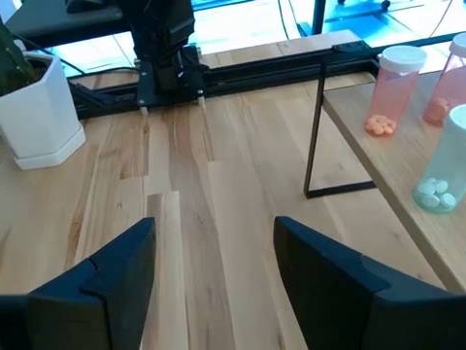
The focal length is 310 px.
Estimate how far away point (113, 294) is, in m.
0.062
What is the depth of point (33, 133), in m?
0.464
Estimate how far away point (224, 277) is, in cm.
33.6
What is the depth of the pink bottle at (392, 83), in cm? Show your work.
Physical size ≈ 6.6 cm
Edge pixels: (371, 135), (408, 46)
Apparent size = √((408 - 371)² + (135 - 46)²) = 96 px
Depth = focal length × physical size / apparent size = 310 × 6.6 / 96 = 21.3 cm
